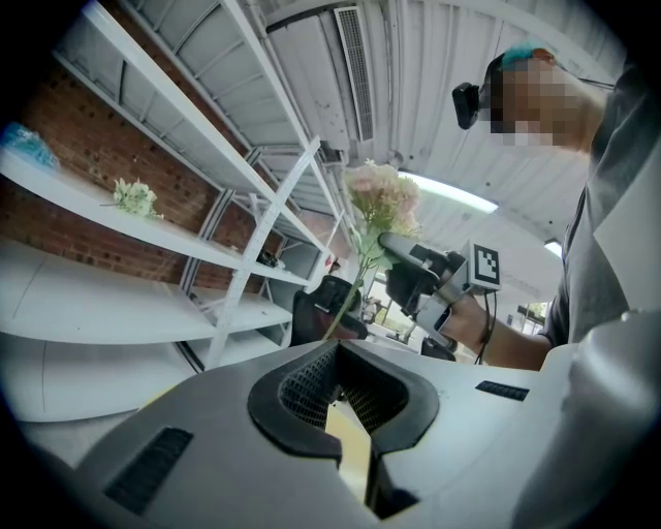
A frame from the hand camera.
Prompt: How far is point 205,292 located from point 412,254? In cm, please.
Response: About 148.6 cm

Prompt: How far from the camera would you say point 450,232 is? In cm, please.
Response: About 259.1 cm

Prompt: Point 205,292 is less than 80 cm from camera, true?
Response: No

